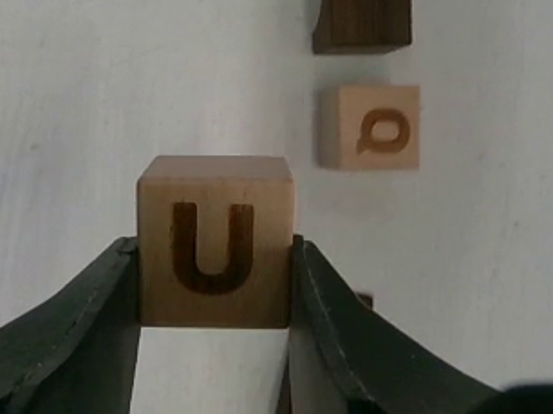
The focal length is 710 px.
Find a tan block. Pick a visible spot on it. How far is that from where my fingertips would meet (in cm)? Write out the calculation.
Where the fingertips would meet: at (216, 257), depth ≈ 14.9 cm
Tan block: at (215, 214), depth ≈ 13.4 cm
Ahead = object depth - fingertip depth = 13.4 - 14.9 = -1.5 cm
Right of the fingertips ≈ 0.1 cm
Down from the fingertips ≈ -1.0 cm
Total distance = √(ahead² + right² + down²) = √((-1.5)² + 0.1² + (-1.0)²) = 1.8 cm
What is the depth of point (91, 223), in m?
0.266
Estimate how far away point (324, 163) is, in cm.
26.7
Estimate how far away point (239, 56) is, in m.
0.270
